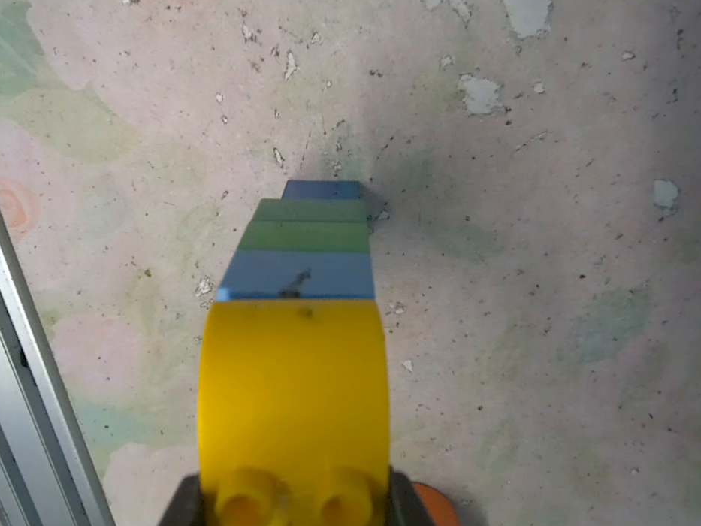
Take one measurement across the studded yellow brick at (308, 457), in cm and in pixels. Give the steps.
Actual span ~ 3.1 cm
Edges: (199, 457), (388, 457)
Span in the image = 388 - 199 = 189 px
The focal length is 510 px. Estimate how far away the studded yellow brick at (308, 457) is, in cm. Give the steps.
Depth = focal length * actual span / span in the image = 510 * 3.1 / 189 = 8.4 cm
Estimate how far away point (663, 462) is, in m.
0.271
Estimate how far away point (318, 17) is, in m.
0.211
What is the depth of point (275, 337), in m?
0.088
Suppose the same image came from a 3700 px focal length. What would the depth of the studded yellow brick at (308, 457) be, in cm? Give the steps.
Depth = focal length * actual span / span in the image = 3700 * 3.1 / 189 = 60.7 cm
